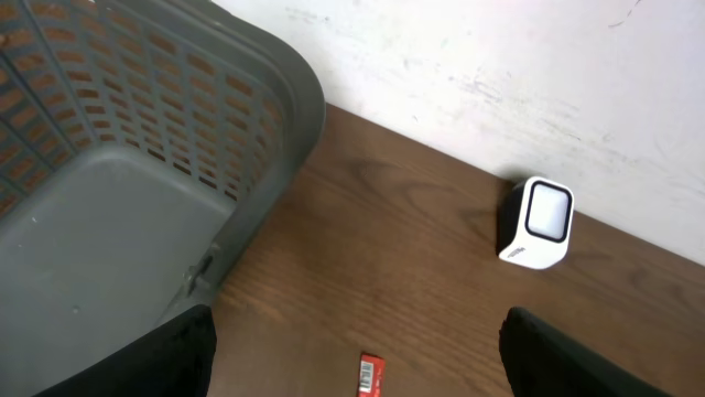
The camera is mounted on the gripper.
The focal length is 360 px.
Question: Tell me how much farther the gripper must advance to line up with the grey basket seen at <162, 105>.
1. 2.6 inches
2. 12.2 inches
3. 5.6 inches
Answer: 2. 12.2 inches

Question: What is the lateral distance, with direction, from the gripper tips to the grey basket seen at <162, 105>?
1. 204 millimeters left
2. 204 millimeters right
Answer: 1. 204 millimeters left

